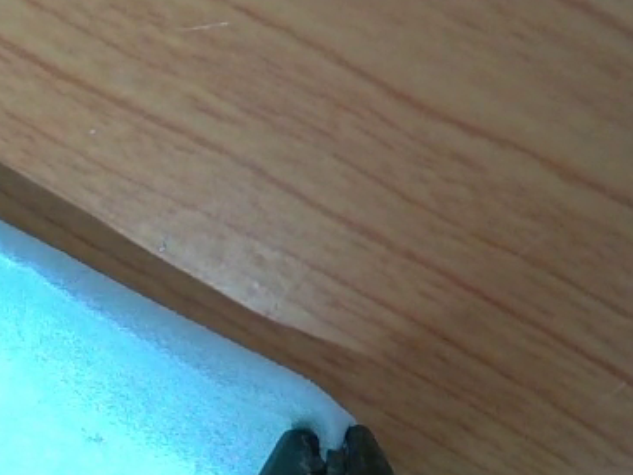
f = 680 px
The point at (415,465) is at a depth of 96 millimetres.
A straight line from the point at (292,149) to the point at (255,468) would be 46 millimetres long.
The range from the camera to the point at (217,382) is 97 millimetres.
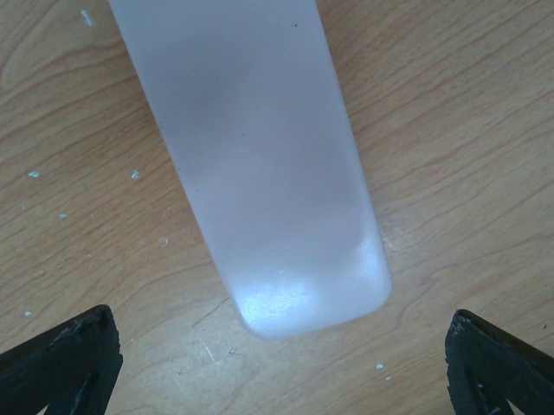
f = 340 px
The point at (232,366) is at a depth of 185 millimetres.
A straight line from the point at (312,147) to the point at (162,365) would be 146 millimetres long.
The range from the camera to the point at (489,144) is 157 millimetres.
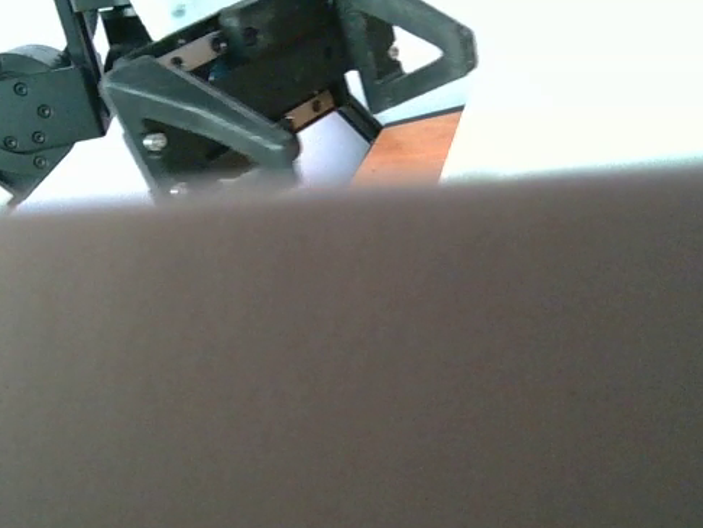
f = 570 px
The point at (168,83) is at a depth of 187 millimetres.
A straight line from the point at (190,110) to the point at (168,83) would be 16 millimetres long.
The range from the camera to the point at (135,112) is 193 millimetres.
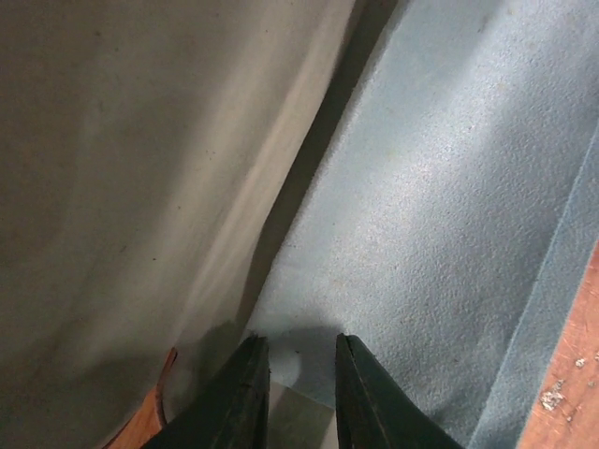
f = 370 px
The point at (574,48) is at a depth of 90 millimetres.
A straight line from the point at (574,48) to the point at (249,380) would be 109 millimetres long.
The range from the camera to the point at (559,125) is 88 millimetres.
